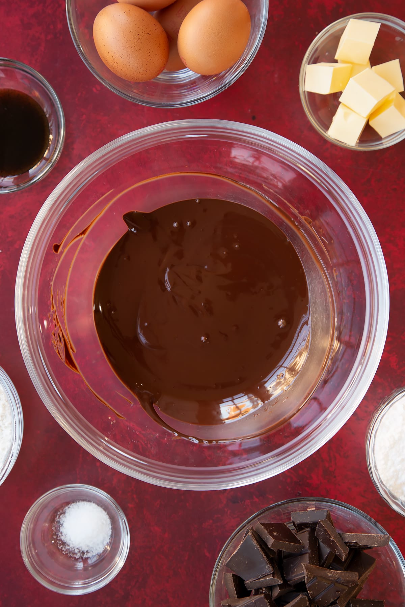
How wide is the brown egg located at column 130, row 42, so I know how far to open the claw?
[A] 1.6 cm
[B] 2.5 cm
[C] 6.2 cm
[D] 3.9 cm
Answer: [D]
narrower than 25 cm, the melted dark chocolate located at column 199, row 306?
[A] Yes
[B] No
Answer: [A]
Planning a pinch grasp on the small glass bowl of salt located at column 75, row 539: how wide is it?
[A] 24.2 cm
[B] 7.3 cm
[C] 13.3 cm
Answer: [B]
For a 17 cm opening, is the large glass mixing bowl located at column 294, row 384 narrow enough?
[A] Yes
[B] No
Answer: [B]
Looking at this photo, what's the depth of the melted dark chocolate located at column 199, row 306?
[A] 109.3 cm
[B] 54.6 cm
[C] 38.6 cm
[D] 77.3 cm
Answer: [C]
